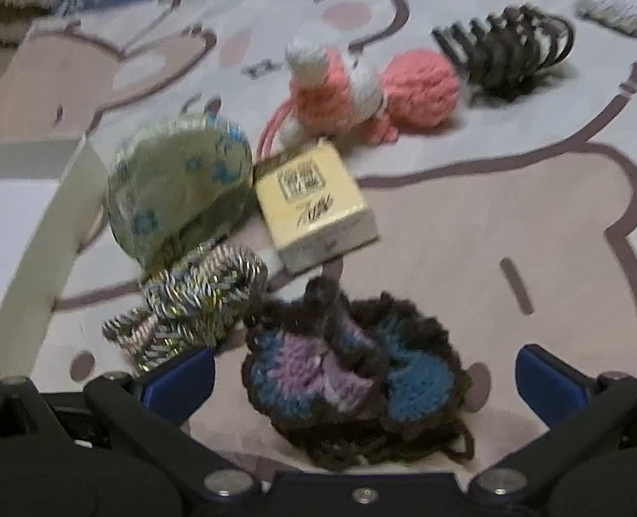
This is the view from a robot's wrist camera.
camera depth of the point at column 218, row 133 (inches) = 9.1
depth separation the point at column 10, row 303 to the point at column 595, row 68 (inches) = 1.5
the point at column 139, row 72 distance to camera (inches) = 16.7
range to the point at column 286, row 164 (inches) = 10.6
distance the point at column 12, row 110 to the point at column 10, row 303 (inches) = 13.3
depth at the point at column 35, row 43 (inches) = 19.4
the point at column 12, row 110 depth value (inches) = 17.9
3D distance between the point at column 218, row 133 and the point at column 595, row 68 (inches) = 10.9
